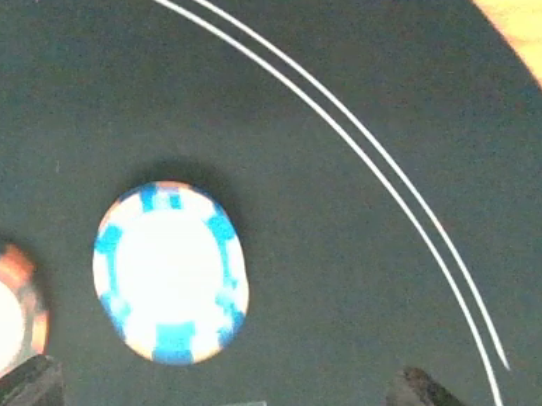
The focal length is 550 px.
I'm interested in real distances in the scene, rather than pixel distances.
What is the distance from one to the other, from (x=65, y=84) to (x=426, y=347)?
0.420 feet

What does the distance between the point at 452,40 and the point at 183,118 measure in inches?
3.12

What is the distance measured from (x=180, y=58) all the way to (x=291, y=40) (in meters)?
0.031

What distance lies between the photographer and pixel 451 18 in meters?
0.158

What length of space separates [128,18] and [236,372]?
4.14 inches

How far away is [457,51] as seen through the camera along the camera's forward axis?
0.523ft

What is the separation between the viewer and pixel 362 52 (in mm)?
157

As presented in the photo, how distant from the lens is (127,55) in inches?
5.90

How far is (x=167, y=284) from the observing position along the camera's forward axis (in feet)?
0.478

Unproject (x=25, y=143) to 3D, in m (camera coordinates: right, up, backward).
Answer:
(-0.069, 0.017, -0.149)

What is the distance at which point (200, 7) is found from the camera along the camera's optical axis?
15.1 centimetres

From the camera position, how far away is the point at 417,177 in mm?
161

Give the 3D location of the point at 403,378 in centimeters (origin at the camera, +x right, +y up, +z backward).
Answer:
(2.0, -2.7, -8.8)

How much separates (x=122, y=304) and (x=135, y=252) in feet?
0.048

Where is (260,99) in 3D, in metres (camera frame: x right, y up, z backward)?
(-0.003, 0.029, -0.155)

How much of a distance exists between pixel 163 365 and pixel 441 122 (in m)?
0.106

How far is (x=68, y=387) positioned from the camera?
155 mm

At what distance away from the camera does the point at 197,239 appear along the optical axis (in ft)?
0.477
